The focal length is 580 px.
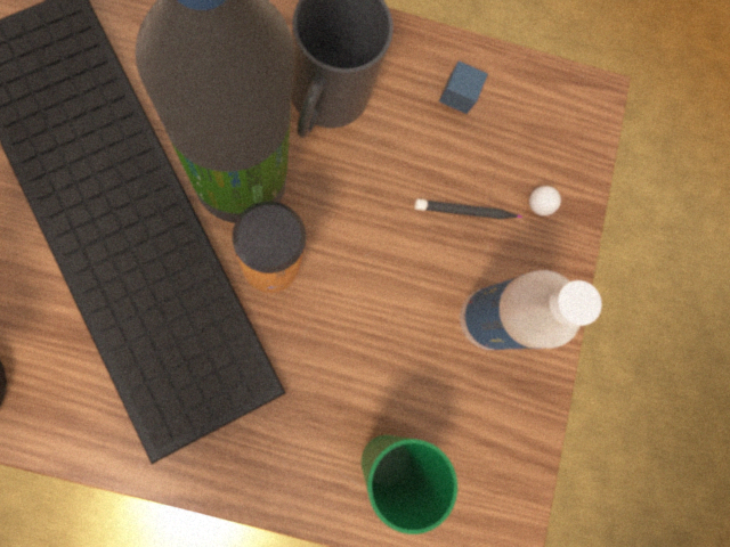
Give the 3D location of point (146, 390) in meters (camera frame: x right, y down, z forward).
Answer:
(-0.190, 0.101, 0.487)

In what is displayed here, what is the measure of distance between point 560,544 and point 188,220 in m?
1.33

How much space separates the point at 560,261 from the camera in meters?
0.58

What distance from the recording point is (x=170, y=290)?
502mm

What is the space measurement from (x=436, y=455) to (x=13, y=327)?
1.253 ft

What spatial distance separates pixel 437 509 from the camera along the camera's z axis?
0.44m

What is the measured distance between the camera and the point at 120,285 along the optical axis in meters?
0.50

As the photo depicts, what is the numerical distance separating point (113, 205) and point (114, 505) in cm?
105.7

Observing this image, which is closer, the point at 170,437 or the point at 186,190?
the point at 170,437

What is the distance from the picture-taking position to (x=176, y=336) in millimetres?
500

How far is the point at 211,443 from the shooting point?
0.51m

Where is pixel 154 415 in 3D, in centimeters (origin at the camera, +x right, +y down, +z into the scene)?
(-18.2, 12.3, 48.5)

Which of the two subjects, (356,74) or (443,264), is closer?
(356,74)

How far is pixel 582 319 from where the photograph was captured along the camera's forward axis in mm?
399

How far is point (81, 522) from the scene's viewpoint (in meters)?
1.28

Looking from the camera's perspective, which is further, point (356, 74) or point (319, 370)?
point (319, 370)

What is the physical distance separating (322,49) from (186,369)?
33.3 centimetres

